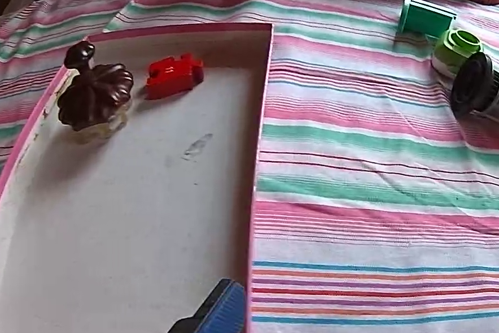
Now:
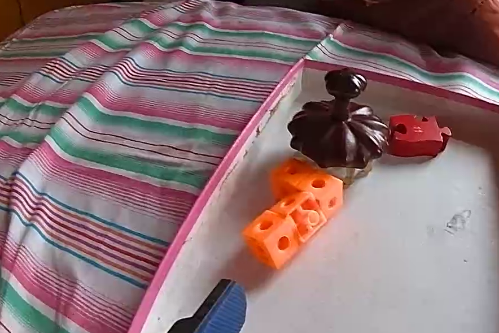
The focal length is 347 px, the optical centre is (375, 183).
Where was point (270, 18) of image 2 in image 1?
[90, 0]
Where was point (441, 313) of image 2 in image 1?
[165, 238]
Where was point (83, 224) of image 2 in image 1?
out of view
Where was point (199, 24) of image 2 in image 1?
[33, 26]
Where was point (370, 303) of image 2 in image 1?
[110, 238]
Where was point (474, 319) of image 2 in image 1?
[196, 240]
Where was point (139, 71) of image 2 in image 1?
out of view
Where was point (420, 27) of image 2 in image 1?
out of view
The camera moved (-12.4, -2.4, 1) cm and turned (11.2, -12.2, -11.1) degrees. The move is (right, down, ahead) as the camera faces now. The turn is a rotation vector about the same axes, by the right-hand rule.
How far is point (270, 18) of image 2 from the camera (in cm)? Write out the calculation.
In image 1: (90, 0)
Lens distortion: too large to triangulate
Depth ≈ 40.7 cm
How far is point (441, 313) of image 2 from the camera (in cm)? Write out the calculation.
In image 1: (165, 238)
Lens distortion: too large to triangulate
Depth ≈ 17.4 cm
